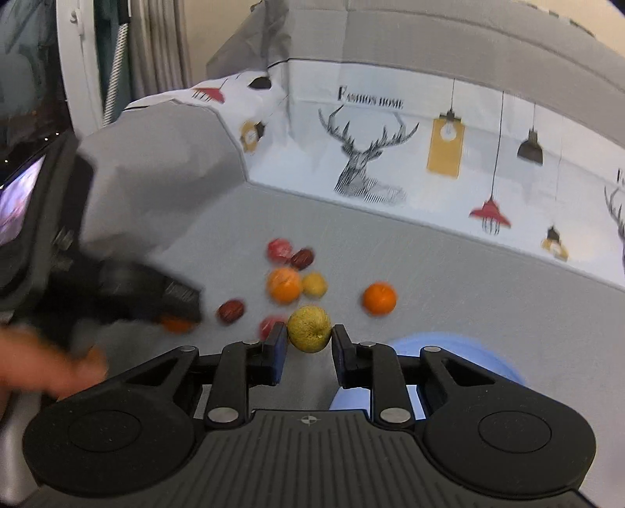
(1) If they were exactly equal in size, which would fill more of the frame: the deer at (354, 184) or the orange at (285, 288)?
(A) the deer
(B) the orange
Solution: (B) the orange
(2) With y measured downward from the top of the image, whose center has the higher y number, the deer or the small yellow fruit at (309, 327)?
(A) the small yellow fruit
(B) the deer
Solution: (A) the small yellow fruit
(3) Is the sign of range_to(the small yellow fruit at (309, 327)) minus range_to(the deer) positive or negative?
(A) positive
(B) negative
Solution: (B) negative
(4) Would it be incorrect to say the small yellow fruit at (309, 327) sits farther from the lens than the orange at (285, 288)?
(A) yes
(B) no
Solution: (A) yes
